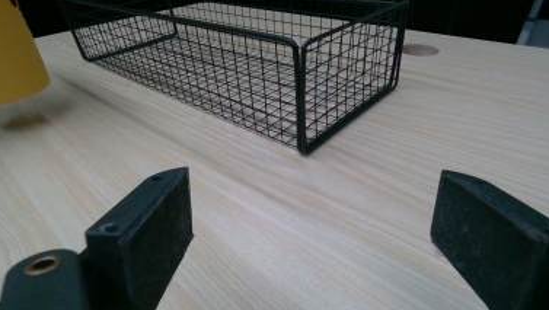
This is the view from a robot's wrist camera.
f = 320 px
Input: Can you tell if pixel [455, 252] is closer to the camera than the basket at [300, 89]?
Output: Yes.
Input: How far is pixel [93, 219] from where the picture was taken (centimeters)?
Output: ~18.5 cm.
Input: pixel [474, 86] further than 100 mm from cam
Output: Yes.
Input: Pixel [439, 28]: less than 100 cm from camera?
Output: No.
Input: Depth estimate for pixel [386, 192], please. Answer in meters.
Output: ~0.187 m.
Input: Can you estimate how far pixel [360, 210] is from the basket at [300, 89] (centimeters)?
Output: ~7.9 cm.
